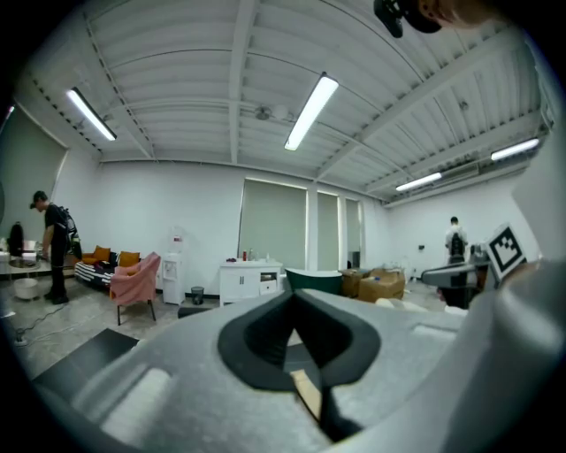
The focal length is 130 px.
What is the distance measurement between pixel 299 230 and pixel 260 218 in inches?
36.23

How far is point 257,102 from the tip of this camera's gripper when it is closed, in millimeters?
2065

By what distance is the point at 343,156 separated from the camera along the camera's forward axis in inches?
83.00

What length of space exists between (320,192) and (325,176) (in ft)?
1.49

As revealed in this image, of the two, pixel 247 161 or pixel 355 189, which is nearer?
pixel 247 161

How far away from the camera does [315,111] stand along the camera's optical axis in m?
1.17

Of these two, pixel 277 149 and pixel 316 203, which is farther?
pixel 316 203

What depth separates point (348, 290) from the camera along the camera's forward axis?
2384 millimetres

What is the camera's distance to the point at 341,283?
8.362ft

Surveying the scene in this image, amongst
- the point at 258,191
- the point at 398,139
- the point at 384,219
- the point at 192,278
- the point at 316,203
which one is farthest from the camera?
the point at 384,219

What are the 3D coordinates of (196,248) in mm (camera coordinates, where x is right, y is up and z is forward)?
(-1713, -439, 2181)

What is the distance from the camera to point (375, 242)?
11.999ft

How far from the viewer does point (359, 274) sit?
2398mm

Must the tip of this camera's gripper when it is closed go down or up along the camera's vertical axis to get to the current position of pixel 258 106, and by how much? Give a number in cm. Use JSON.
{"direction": "up", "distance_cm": 140.4}

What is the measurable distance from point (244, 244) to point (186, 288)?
1.41 metres

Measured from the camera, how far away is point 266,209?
2.83m

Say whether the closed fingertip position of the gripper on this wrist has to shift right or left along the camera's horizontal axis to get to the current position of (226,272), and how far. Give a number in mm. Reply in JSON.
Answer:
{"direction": "left", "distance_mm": 948}

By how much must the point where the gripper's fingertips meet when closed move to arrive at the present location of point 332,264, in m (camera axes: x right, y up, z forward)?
(1.108, -0.972, 3.109)

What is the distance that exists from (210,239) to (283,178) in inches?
81.19

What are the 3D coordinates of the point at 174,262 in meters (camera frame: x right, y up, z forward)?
(-1.798, -0.595, 1.687)

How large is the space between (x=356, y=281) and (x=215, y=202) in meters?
3.19

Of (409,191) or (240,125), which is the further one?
(409,191)

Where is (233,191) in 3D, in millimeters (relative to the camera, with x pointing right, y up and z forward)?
(-1131, 682, 2592)

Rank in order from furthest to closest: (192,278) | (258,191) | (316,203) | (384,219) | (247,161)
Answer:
(384,219) > (316,203) > (258,191) > (247,161) > (192,278)

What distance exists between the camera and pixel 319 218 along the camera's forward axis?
3.26 meters

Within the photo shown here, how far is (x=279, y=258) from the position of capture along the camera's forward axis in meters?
2.78

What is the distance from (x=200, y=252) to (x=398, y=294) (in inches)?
146.96
